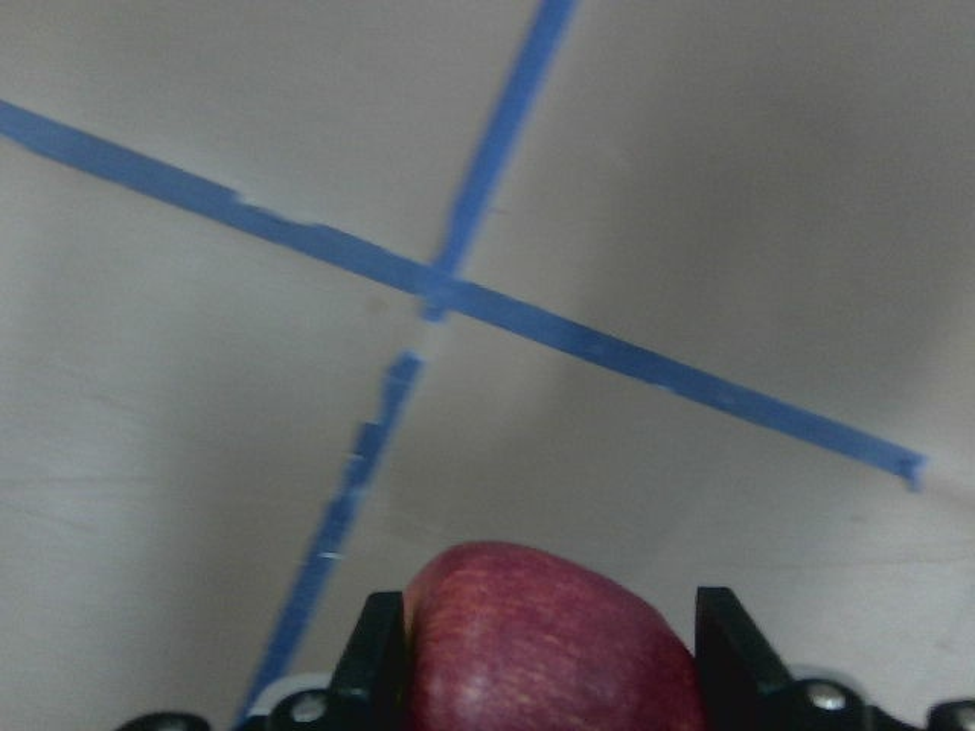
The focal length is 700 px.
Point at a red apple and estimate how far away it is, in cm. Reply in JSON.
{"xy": [526, 640], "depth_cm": 13.7}
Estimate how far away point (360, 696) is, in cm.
11.4
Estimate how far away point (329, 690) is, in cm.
11.4
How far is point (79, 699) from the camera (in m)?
0.22
